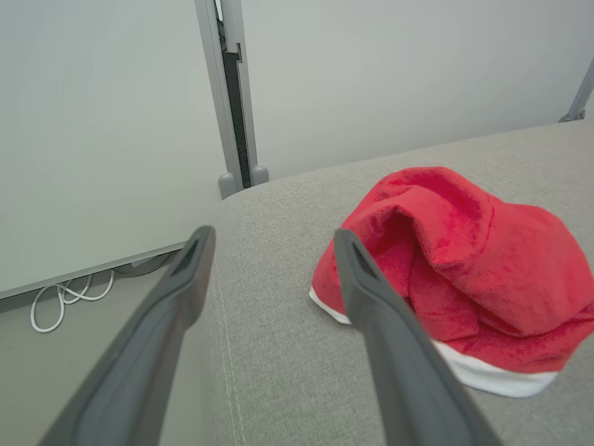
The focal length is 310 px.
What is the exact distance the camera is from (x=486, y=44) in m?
0.727

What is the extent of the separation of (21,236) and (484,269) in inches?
31.25

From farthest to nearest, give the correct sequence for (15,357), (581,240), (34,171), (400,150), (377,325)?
(400,150), (15,357), (34,171), (581,240), (377,325)

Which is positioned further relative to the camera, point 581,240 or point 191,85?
point 191,85

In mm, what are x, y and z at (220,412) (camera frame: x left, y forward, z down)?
(59, 227, 145)

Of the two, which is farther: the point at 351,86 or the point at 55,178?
the point at 351,86

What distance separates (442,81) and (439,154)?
0.388 metres

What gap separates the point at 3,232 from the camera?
56.2 centimetres

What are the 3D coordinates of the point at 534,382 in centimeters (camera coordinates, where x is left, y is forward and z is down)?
(-15.2, 19.5, 10.2)

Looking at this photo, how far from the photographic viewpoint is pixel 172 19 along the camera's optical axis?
0.480m

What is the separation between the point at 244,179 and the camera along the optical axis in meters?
0.731

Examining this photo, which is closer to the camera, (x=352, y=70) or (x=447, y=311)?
(x=447, y=311)

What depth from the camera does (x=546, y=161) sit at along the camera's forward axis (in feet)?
1.368

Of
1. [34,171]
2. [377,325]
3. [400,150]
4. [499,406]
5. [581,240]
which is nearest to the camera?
[377,325]

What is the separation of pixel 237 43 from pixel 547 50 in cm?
83.3

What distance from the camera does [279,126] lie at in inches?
26.33

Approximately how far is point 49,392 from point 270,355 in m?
0.593

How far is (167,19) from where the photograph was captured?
478 mm

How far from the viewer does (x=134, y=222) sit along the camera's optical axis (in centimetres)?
66.4

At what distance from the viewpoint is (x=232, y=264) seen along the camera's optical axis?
1.046 feet

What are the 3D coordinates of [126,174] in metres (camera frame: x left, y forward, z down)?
(0.352, 0.596, -0.099)

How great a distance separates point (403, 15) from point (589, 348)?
2.140 ft

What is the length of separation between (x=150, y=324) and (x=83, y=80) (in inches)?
23.17
